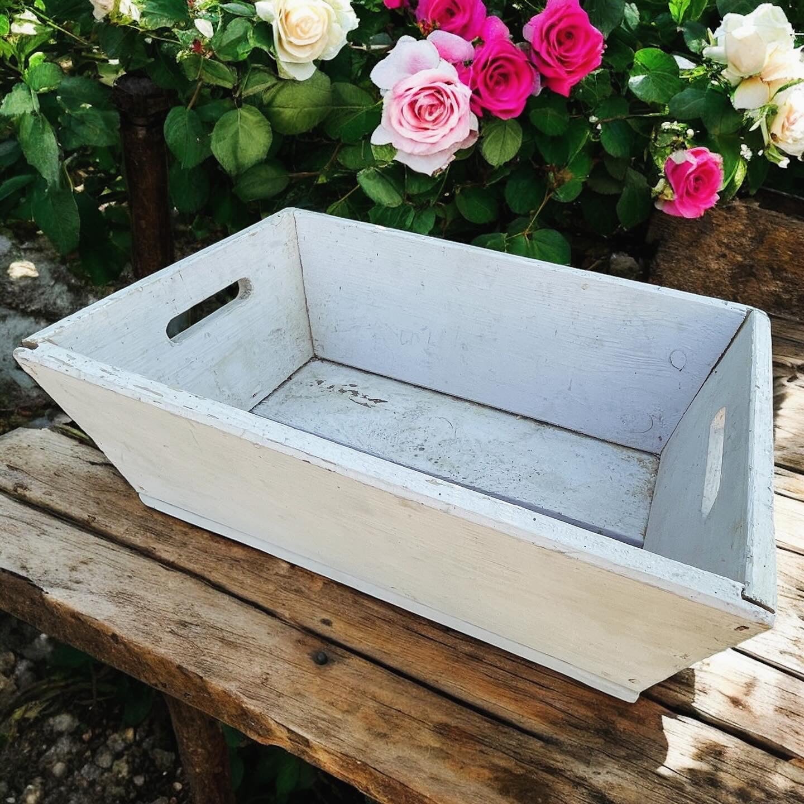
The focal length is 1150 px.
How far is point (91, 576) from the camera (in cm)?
75.0
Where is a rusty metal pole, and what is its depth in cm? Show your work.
Location: (144, 171)
Edge pixels: (138, 76), (153, 272)
Apparent size = √((153 − 138)² + (272 − 76)²) = 197 px
Physical size ≈ 16.5 cm
Depth = focal length × physical size / apparent size = 1150 × 16.5 / 197 = 96.3 cm
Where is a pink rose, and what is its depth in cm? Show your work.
Location: (422, 107)
Edge pixels: (403, 36), (440, 170)
Apparent size = √((440 − 403)² + (170 − 36)²) = 139 px
Physical size ≈ 10.1 cm
Depth = focal length × physical size / apparent size = 1150 × 10.1 / 139 = 83.6 cm
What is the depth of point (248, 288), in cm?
89.5
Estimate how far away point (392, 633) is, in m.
0.723
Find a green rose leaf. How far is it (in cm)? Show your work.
Location: (40, 146)
Edge pixels: (28, 114), (46, 233)
Apparent size = √((46 − 28)² + (233 − 114)²) = 120 px
Physical size ≈ 9.2 cm
Depth = focal length × physical size / apparent size = 1150 × 9.2 / 120 = 88.2 cm
